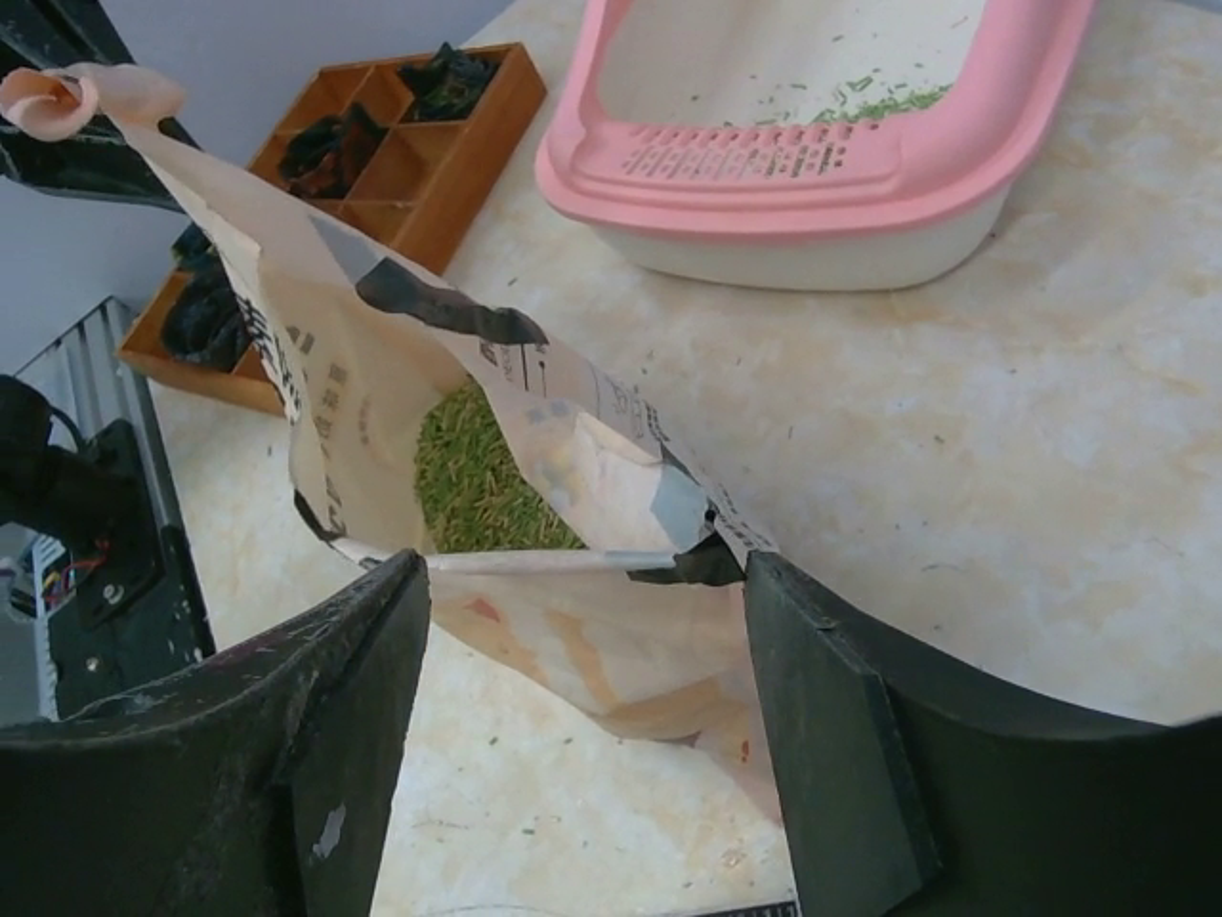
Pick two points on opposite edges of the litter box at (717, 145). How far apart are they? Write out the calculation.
Real size ≈ 25.9 cm
Edge pixels: (541, 145), (1037, 145)
Size in pixels = 1037 - 541 = 496 px
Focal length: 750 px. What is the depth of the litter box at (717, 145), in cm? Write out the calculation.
Distance = focal length × real size / size in pixels = 750 × 25.9 / 496 = 39.2 cm
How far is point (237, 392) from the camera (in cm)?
56.5
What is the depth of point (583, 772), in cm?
35.5
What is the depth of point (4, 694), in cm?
53.9
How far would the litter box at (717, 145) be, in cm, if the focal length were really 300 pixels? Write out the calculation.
Distance = focal length × real size / size in pixels = 300 × 25.9 / 496 = 15.7 cm
